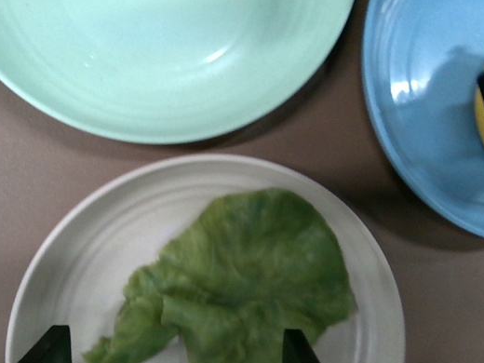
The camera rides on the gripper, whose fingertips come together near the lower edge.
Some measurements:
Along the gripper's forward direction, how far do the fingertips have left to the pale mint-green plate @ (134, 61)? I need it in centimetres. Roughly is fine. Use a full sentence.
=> Along the tool axis, the pale mint-green plate @ (134, 61) sits beyond the tool tip by 3 cm.
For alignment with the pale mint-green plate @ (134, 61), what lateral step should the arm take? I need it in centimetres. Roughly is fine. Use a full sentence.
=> In the left-right direction, the pale mint-green plate @ (134, 61) is displaced from the claw by 2 cm left.
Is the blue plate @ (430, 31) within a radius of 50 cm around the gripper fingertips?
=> Yes
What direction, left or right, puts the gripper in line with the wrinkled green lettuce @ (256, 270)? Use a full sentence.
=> In the photo, the wrinkled green lettuce @ (256, 270) is found to the right of the gripper.
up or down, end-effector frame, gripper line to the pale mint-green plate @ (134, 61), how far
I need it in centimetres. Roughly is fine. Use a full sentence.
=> Looking through the wrist camera, the vertical separation between the gripper's forward line and the pale mint-green plate @ (134, 61) is 13 cm up.
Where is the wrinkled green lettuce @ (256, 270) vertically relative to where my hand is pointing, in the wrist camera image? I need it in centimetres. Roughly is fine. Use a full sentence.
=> Measured in the wrist cam image, the wrinkled green lettuce @ (256, 270)'s vertical distance from the end effector's aim line is 3 cm up.
